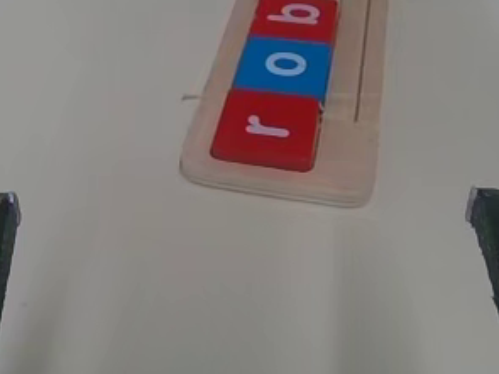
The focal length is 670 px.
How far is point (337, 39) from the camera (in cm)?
24.4
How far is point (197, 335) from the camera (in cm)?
16.4
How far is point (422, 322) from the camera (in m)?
0.164
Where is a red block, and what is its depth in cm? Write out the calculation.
Pixel: (266, 127)
Edges: (218, 122), (317, 136)
Size in the image = sqrt((317 - 218)^2 + (136 - 122)^2) = 100 px
Real size ≈ 3.1 cm
Depth = focal length * real size / size in the image = 670 * 3.1 / 100 = 20.8 cm
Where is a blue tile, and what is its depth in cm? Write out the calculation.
Pixel: (274, 65)
Edges: (241, 59), (328, 73)
Size in the image = sqrt((328 - 241)^2 + (73 - 59)^2) = 88 px
Real size ≈ 3.0 cm
Depth = focal length * real size / size in the image = 670 * 3.0 / 88 = 22.8 cm
